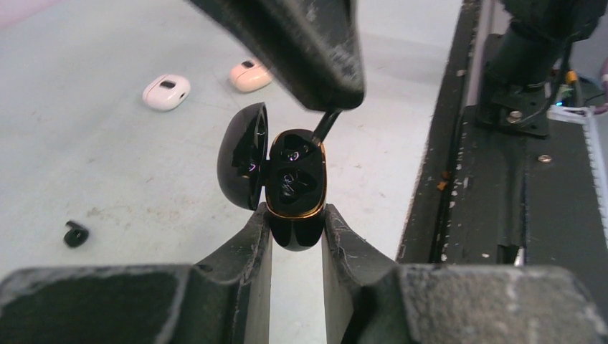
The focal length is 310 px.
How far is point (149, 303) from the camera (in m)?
0.033
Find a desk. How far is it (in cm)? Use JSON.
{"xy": [107, 157], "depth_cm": 32.7}
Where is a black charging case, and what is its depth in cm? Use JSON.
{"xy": [295, 183], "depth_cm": 11.6}
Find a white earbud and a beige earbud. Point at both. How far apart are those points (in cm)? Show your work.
White earbud: pixel (165, 92), depth ≈ 35.8 cm
Beige earbud: pixel (250, 76), depth ≈ 37.5 cm
Difference across the image ≈ 9.9 cm
Depth difference = 37.5 − 35.8 = 1.7 cm
Total distance = √(difference across the image² + depth difference²) = √(9.9² + 1.7²) = 10.0 cm
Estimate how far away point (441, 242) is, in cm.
25.5
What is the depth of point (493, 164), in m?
0.300
